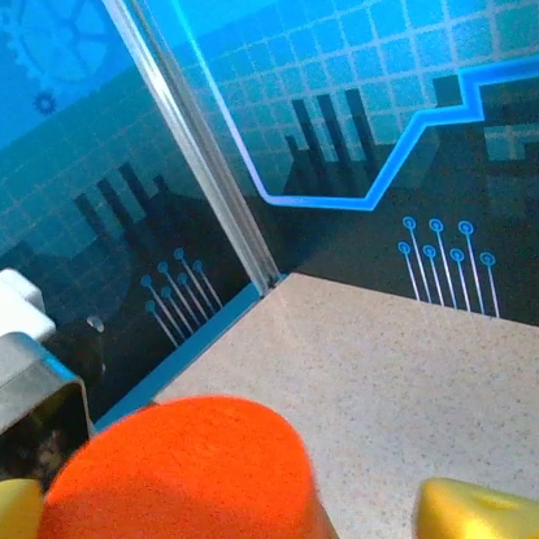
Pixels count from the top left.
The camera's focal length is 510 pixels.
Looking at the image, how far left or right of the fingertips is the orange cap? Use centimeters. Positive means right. -0.7
